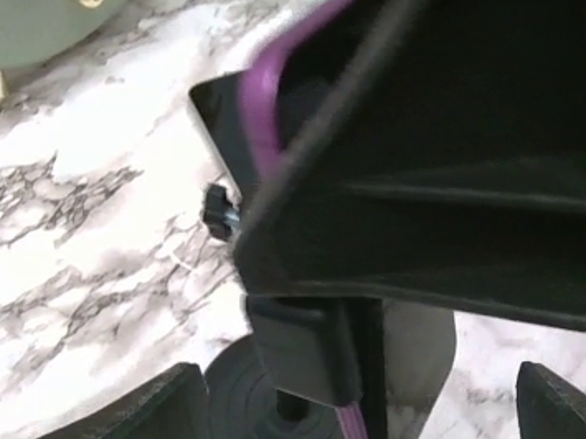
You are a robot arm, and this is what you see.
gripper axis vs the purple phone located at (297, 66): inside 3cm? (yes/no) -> No.
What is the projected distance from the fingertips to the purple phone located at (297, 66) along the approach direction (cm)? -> 3.3
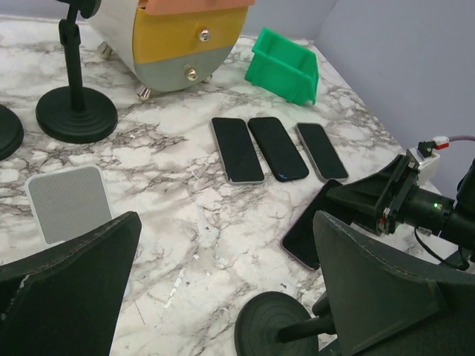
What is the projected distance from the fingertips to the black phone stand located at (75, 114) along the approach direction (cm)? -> 27.4
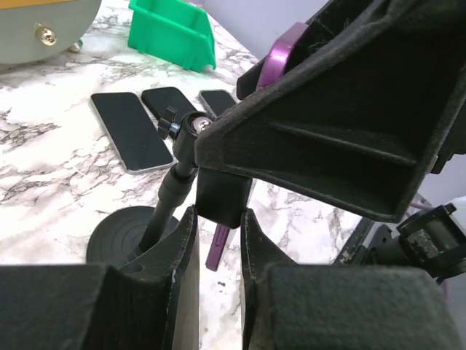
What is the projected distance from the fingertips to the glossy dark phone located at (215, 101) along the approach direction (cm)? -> 37.4
